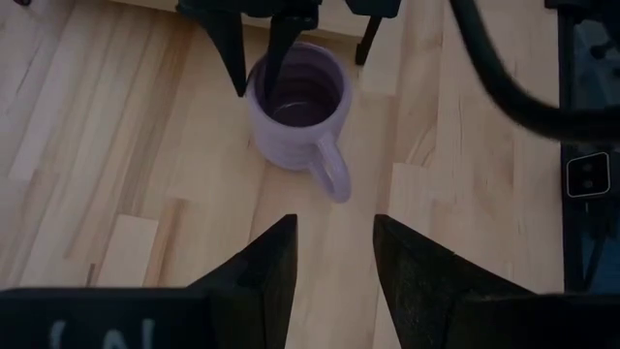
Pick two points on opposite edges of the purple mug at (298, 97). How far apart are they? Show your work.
Physical size ≈ 11.0 cm
Opposite edges: (298, 43), (298, 170)
Size in the image = 170 - 43 = 127 px
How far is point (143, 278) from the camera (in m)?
0.305
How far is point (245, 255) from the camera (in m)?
0.075
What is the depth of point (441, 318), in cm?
6.3
